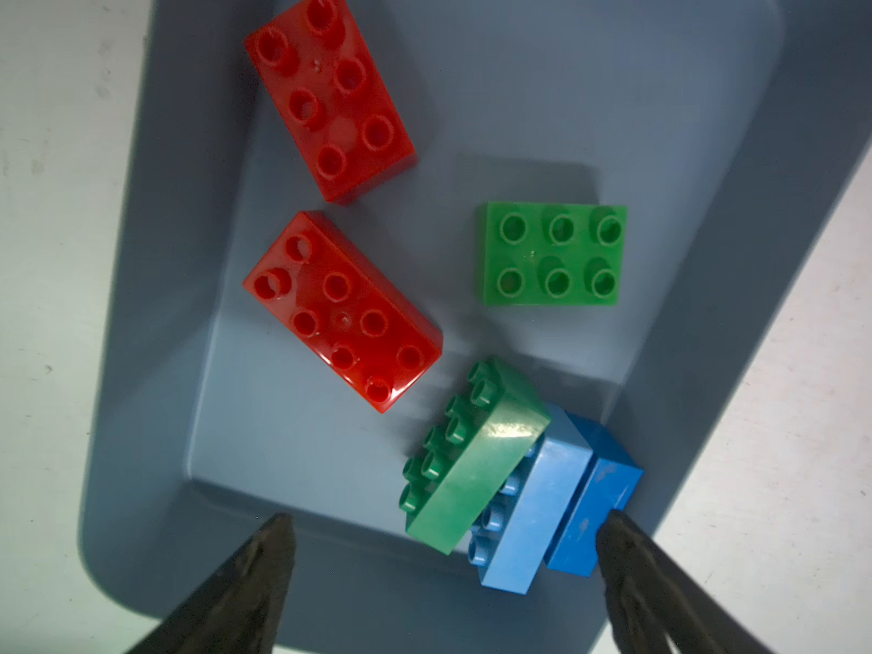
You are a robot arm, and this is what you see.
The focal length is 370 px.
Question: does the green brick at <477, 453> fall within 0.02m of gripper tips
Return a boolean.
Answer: false

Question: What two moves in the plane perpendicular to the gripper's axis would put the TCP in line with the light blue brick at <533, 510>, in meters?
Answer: Go 0.030m right and 0.030m down.

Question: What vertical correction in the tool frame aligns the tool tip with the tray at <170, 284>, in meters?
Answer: It's 0.045m up in the gripper's frame.

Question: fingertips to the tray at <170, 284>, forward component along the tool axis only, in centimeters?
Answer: About 4.8cm along the axis.

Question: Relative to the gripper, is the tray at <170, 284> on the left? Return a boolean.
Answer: true

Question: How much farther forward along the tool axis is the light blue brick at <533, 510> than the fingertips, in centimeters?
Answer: Close to 2.8cm.

